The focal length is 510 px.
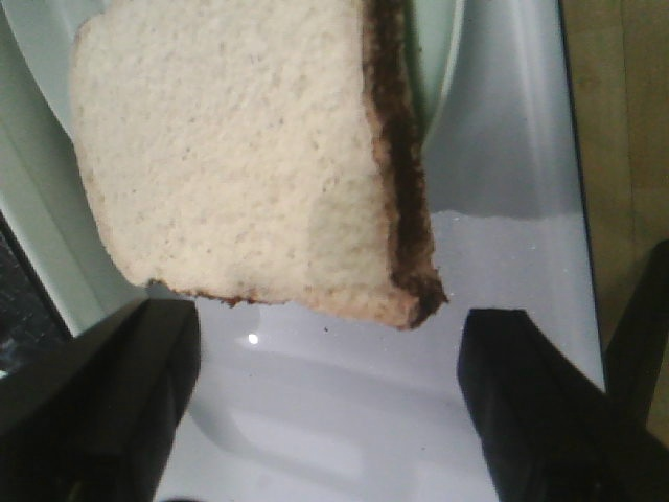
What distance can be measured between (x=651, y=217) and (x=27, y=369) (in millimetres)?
907

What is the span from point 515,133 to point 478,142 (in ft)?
0.033

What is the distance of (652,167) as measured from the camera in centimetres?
78.4

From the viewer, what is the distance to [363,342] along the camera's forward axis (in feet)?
0.660

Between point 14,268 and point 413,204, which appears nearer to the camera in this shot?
point 413,204

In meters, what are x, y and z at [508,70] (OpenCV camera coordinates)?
(0.042, -0.039, 0.127)

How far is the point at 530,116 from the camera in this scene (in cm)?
12.8

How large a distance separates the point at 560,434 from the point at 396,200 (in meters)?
0.062

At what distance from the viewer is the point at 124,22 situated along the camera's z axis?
16.2 cm

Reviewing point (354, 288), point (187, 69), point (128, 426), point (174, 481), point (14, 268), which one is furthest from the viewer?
point (174, 481)

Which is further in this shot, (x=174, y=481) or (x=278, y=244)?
(x=174, y=481)

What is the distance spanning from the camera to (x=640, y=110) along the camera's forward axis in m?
0.770

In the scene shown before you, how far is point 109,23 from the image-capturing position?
6.64 inches

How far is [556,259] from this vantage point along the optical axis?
0.141 metres

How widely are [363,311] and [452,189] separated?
0.150 feet

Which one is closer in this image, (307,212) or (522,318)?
(522,318)

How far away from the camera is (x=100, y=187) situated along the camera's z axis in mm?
194

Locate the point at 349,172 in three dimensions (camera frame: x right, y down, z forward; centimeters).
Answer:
(0.3, -1.3, 12.3)

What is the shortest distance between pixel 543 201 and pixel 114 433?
4.40 inches

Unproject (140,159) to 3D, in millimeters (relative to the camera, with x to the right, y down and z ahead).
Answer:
(-66, -23, 176)

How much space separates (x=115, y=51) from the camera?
16.9cm

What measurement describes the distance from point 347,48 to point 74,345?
8.2cm

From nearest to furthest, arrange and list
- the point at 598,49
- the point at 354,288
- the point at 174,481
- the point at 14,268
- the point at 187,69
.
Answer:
the point at 354,288, the point at 187,69, the point at 14,268, the point at 174,481, the point at 598,49
